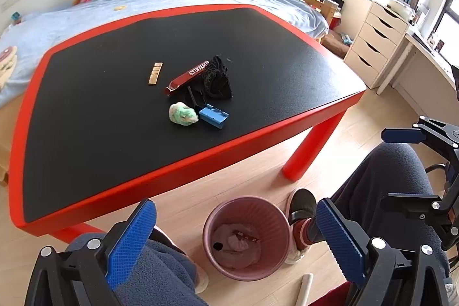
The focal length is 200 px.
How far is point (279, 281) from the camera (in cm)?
53.5
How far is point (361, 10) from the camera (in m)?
1.425
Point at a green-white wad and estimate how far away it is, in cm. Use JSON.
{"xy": [182, 113], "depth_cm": 23.0}
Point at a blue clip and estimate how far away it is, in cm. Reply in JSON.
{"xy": [214, 116], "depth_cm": 23.6}
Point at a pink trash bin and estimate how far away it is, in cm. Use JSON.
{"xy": [268, 213], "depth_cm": 49.8}
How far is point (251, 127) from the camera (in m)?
0.254
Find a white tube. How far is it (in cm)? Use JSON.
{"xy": [304, 289], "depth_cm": 50.3}
